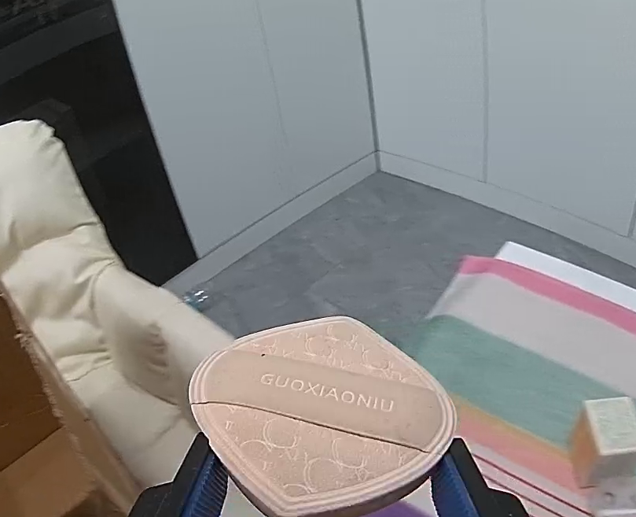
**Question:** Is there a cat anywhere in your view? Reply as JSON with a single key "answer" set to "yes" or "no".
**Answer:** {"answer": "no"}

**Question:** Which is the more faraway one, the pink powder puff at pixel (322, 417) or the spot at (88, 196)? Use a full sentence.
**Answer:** Checking the pink powder puff at pixel (322, 417) against the spot at (88, 196), the farther from the camera turns out to be the spot at (88, 196).

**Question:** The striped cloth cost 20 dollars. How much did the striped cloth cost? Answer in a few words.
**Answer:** 20 dollars

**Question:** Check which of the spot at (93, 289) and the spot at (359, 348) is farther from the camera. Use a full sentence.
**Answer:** For the spot at (93, 289) versus the spot at (359, 348), the deeper object is the spot at (93, 289).

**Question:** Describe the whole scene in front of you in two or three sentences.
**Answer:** A pink powder puff marked GUOXIAONIU is held in front of the camera in a room with a grey floor and pale panelled walls. On the left are a cream padded seat and part of an open cardboard box. On the right, a small box sits on a multicoloured striped cloth.

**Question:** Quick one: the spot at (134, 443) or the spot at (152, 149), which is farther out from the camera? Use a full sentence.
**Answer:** Between the spot at (134, 443) and the spot at (152, 149), the one that lies farther from the camera is the spot at (152, 149).

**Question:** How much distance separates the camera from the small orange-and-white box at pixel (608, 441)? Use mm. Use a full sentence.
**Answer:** The distance between the lens and the small orange-and-white box at pixel (608, 441) is 285 mm.

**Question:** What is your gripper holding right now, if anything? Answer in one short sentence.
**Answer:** My gripper is holding a pink powder puff with a band across it.

